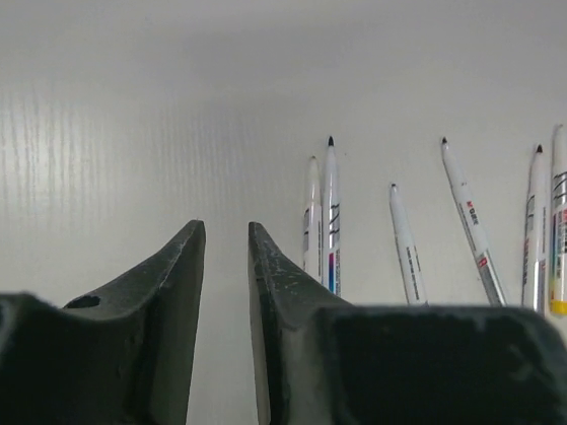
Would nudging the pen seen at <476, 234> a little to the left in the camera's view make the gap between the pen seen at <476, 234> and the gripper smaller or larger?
smaller
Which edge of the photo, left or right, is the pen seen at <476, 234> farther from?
left
